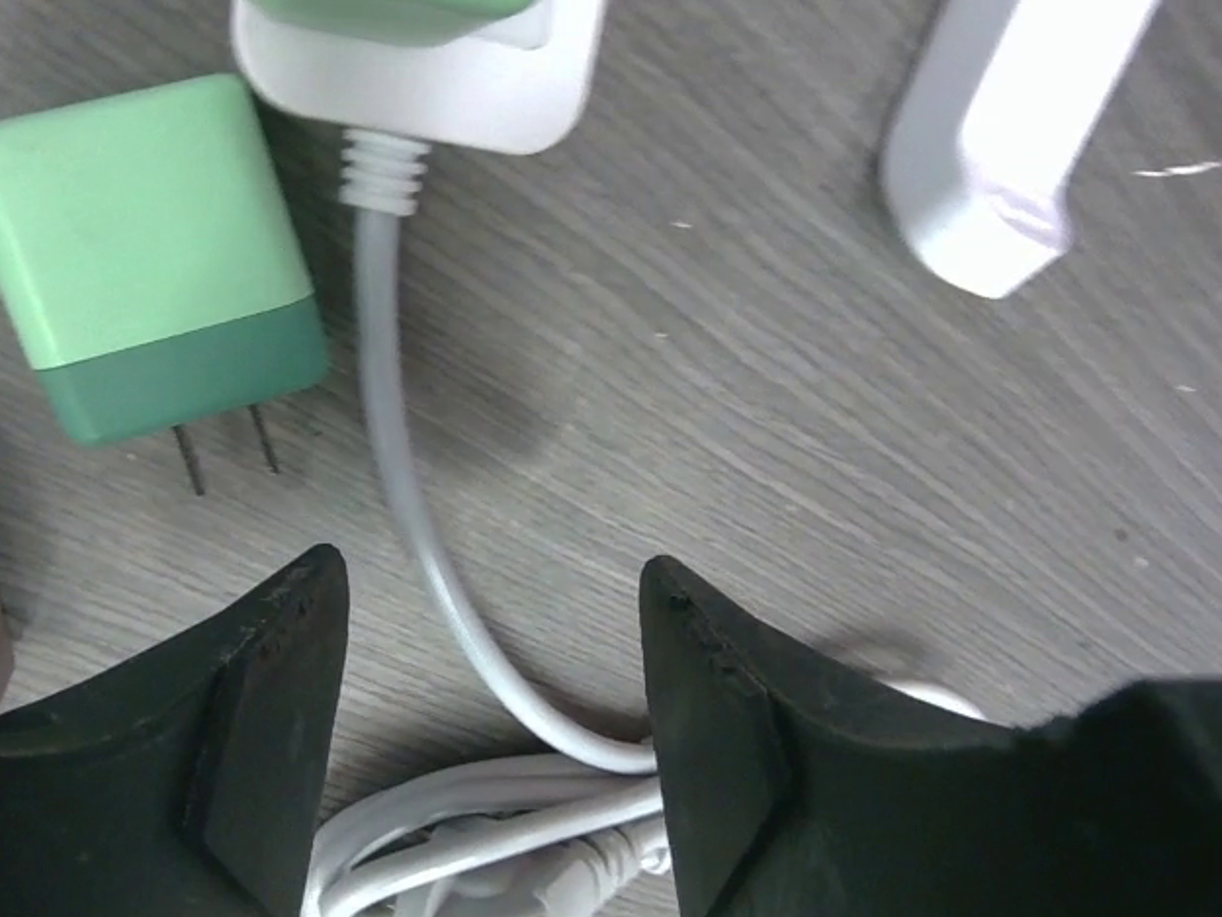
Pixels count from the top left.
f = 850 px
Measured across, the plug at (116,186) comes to 4 centimeters.
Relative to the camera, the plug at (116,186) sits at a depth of 11 centimeters.
